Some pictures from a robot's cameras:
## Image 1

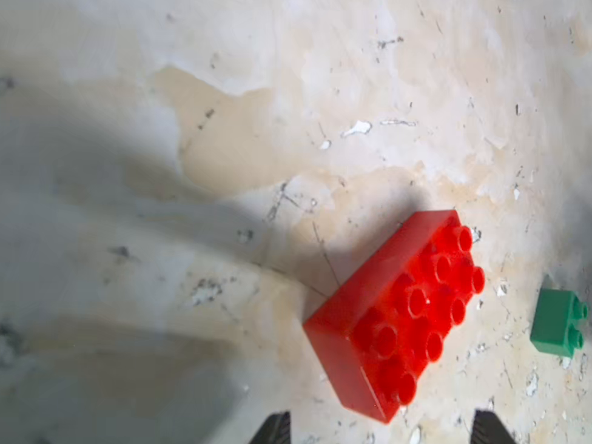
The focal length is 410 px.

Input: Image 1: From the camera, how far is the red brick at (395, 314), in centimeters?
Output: 11.6 cm
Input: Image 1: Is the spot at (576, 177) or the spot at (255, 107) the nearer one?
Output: the spot at (255, 107)
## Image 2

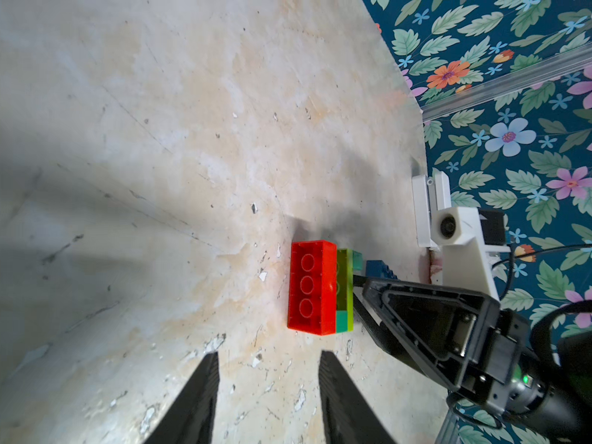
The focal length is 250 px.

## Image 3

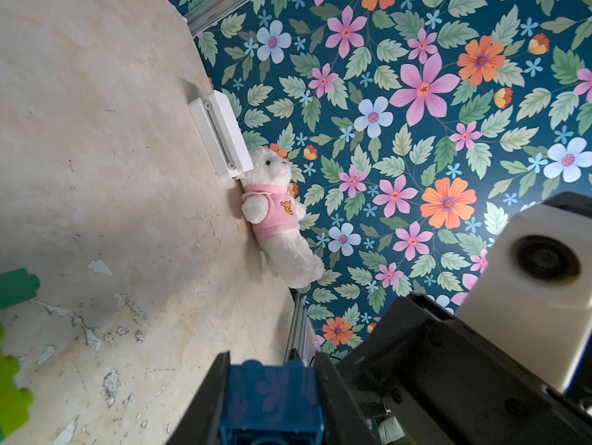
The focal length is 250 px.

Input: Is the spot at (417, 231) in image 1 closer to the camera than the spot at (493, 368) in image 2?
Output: yes
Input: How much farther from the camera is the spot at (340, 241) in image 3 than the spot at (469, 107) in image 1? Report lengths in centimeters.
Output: 54.1 cm
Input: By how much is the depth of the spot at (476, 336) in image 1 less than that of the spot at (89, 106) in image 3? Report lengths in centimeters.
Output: 4.6 cm
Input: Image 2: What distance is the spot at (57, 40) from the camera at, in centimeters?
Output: 9.7 cm
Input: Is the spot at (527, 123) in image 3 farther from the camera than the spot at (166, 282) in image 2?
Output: yes
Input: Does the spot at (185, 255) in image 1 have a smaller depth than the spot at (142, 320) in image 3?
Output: yes
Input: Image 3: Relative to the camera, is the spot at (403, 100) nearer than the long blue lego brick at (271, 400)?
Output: no
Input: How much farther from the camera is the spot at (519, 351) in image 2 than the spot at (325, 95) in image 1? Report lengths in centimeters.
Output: 4.5 cm
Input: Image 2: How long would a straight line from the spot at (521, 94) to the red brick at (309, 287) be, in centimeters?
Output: 81.3 cm
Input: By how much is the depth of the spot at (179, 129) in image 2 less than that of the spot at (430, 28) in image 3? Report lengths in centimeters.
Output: 43.8 cm
